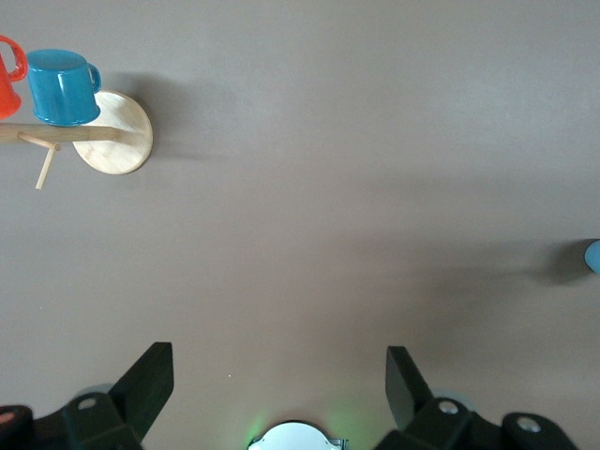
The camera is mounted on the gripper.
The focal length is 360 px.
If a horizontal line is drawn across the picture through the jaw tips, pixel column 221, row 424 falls below it.
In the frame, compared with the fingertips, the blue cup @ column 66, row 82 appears higher.
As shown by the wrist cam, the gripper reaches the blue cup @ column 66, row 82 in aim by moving up.
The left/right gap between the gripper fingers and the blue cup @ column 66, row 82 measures 27.2cm left.
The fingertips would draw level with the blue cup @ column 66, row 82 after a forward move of 28.4cm.
